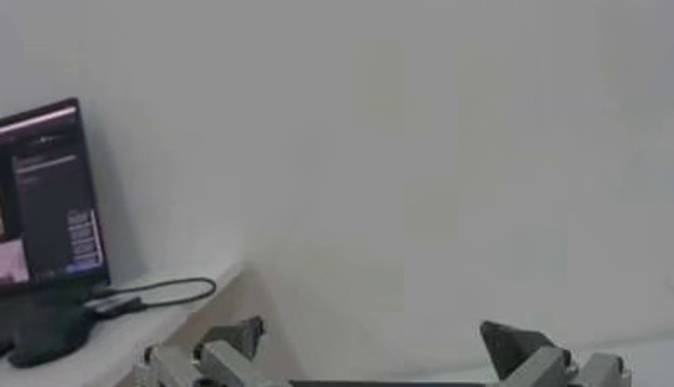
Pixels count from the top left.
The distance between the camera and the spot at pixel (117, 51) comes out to 75.2 centimetres.
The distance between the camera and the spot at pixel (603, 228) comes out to 65.0 centimetres.
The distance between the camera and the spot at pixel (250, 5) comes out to 70.4 centimetres.
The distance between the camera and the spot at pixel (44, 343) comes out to 51.3 centimetres.
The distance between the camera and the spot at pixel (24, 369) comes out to 50.5 centimetres.
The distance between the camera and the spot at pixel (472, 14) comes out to 64.8 centimetres.
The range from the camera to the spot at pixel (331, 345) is 74.8 centimetres.
